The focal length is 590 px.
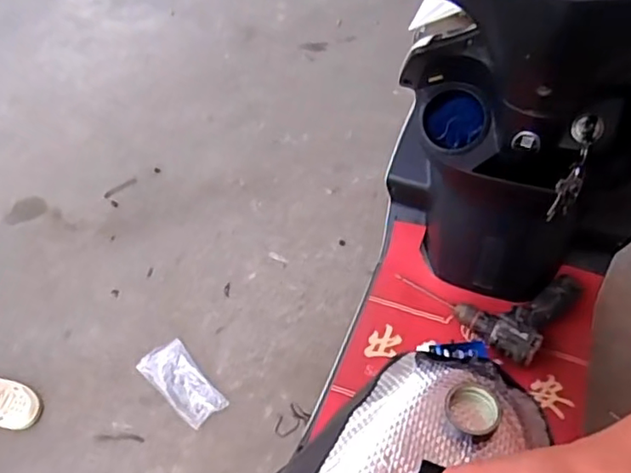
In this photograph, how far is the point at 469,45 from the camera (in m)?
0.734

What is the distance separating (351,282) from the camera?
1.491 meters

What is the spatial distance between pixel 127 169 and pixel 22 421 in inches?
29.03

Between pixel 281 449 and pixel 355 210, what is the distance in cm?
68.4

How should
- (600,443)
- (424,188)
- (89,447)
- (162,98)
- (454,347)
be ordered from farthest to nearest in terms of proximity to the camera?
(162,98) → (89,447) → (424,188) → (454,347) → (600,443)

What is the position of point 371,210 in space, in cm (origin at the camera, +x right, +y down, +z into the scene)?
(15.7, -7.3, 165.9)

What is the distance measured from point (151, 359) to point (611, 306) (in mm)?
1060

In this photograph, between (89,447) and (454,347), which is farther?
(89,447)

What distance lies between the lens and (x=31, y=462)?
1.229 metres

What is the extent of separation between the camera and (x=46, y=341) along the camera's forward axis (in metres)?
1.412

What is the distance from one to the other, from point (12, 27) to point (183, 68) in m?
0.564

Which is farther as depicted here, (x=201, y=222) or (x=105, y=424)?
(x=201, y=222)

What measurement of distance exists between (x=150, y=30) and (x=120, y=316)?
1.068 meters

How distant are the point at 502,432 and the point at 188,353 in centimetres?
99.9

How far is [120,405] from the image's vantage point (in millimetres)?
1321

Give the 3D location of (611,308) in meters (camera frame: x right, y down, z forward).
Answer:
(0.668, 0.163, 1.332)

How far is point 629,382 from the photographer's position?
1.239 metres

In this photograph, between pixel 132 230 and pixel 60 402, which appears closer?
pixel 60 402

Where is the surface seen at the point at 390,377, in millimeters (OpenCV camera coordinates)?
(76, 143, 598)

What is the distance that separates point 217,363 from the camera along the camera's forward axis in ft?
4.577

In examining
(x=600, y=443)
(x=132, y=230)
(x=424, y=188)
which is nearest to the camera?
(x=600, y=443)

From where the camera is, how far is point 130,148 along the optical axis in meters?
1.742

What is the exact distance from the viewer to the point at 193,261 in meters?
1.531
